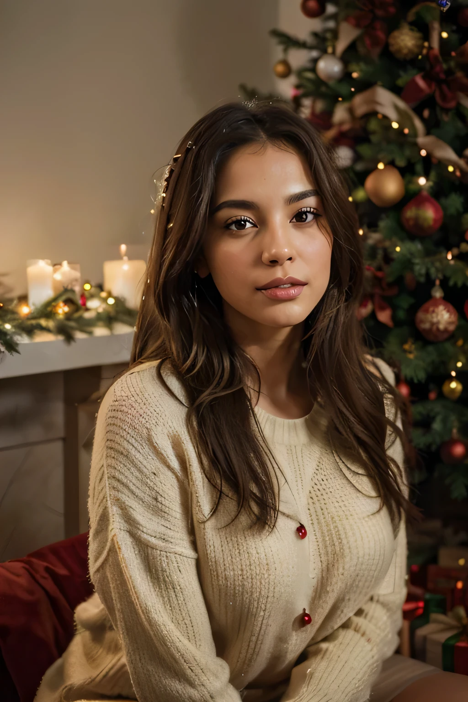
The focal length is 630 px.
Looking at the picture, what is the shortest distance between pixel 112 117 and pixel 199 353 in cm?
221

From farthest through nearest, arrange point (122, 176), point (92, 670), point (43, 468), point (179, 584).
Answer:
point (122, 176) > point (43, 468) > point (92, 670) > point (179, 584)

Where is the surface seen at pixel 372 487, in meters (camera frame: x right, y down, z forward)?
(0.24, 0.24, 1.10)

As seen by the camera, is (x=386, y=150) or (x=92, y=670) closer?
(x=92, y=670)

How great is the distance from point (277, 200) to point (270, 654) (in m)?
0.71

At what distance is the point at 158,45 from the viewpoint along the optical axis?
3031 millimetres

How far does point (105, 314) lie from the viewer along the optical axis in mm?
2328

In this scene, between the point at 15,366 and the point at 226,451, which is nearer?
the point at 226,451

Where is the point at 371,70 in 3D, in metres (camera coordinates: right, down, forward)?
(0.43, -0.87, 1.97)

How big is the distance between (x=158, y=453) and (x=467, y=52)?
5.13ft

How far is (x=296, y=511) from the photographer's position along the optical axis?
1.00 metres

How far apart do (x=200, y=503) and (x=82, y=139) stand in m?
2.27

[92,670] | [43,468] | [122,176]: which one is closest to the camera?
[92,670]

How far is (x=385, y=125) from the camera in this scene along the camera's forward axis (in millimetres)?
1954

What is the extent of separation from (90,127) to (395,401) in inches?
84.4

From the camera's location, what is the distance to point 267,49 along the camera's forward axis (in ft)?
11.5

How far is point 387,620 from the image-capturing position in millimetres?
1122

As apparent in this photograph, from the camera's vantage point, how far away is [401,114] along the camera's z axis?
1904 mm

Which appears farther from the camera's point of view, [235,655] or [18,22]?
[18,22]

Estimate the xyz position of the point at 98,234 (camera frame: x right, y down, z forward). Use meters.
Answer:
(-0.62, -0.53, 2.91)

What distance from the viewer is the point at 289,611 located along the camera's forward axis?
3.18ft

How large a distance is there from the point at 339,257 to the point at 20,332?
1.31 metres

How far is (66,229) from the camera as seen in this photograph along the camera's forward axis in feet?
9.09
